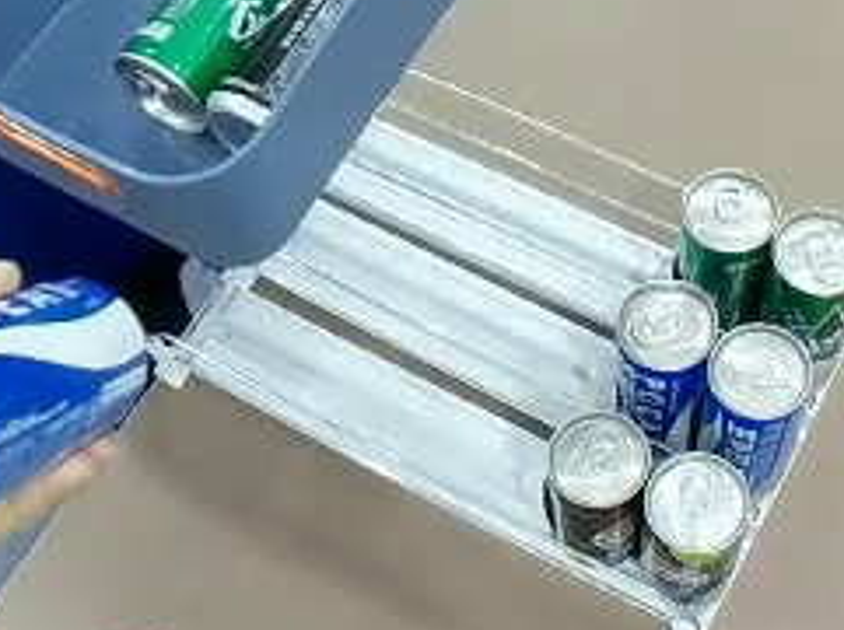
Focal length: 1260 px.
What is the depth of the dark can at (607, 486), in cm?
63.0
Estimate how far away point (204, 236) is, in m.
0.51
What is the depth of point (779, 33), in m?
0.89
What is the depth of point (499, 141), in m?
0.86
